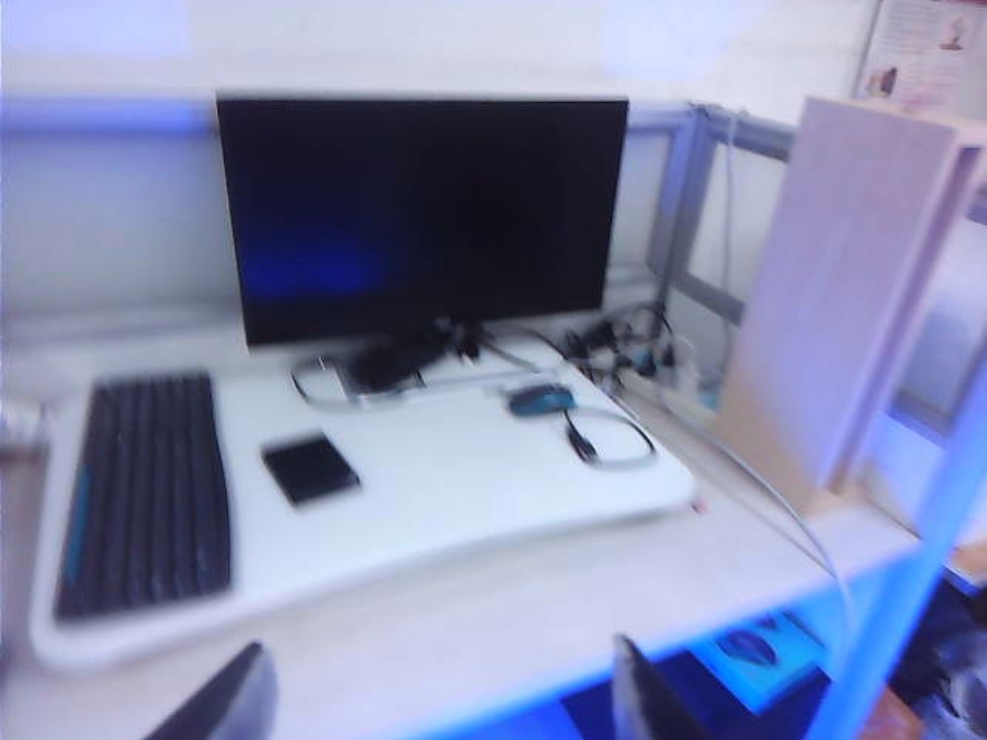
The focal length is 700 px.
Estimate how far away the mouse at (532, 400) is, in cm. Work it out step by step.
Physical span ~ 9.2 cm
Edge pixels: (508, 406), (571, 393)
Span in the image = sqrt((571 - 508)**2 + (406 - 393)**2) = 64 px
Distance from the camera = focal length * physical span / span in the image = 700 * 9.2 / 64 = 100.6 cm
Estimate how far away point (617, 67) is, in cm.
111.3
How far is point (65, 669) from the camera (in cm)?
63.9
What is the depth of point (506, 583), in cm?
78.4
